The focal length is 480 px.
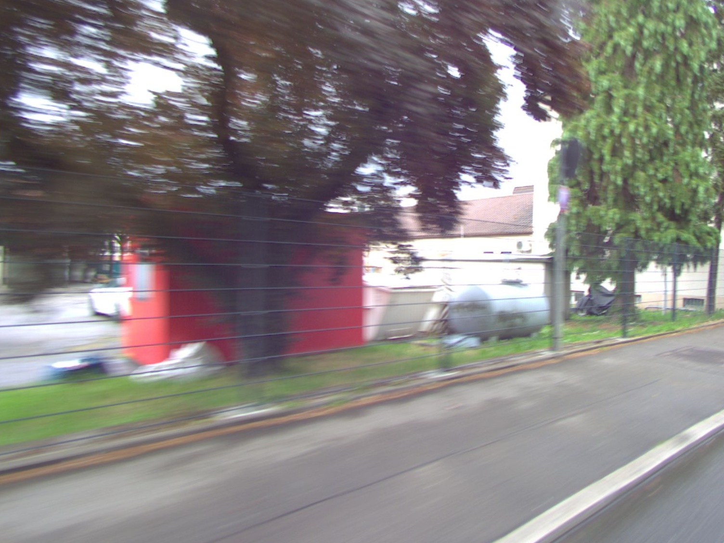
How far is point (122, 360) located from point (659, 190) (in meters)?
12.4

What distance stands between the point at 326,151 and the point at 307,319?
461cm

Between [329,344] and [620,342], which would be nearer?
[620,342]

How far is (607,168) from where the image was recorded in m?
12.0

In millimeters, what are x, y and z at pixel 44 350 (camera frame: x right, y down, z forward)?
(-6278, 1504, 9830)

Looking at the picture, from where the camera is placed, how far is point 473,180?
8.29 m

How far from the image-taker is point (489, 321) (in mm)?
9991

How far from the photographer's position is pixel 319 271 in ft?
25.8

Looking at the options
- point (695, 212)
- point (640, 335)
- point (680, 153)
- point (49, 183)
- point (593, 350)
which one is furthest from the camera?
point (695, 212)

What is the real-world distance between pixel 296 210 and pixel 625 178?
9.26 meters

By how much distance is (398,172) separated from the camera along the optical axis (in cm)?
524

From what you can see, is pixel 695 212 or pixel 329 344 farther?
pixel 695 212

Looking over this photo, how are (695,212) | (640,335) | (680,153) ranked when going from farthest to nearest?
(695,212), (680,153), (640,335)

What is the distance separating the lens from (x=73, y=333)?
11965 mm

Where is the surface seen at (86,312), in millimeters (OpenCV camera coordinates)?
(-9504, 1374, 17058)

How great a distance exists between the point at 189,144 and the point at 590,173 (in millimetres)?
10658

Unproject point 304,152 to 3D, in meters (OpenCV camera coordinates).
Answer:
(-0.66, -1.33, 5.58)

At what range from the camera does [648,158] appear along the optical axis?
11.6 m

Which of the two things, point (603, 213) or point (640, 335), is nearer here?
point (640, 335)

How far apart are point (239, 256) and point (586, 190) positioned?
10970 millimetres

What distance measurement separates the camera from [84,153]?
422 centimetres

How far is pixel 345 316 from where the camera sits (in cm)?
960

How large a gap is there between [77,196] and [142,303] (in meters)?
4.54
